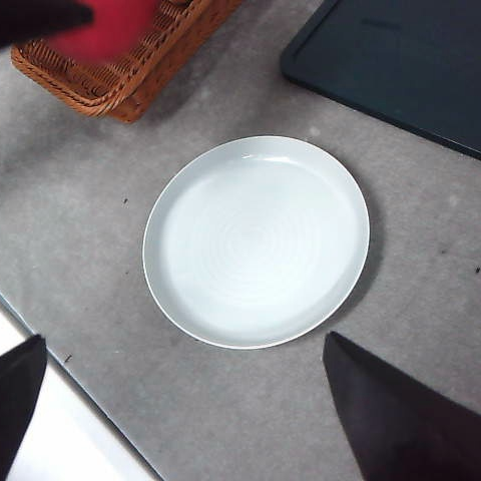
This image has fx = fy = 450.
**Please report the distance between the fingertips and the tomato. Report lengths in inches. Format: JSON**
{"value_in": 8.4}

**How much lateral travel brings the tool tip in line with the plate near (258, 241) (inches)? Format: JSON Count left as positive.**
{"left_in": -2.4}

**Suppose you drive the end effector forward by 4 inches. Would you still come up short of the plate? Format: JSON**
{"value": true}

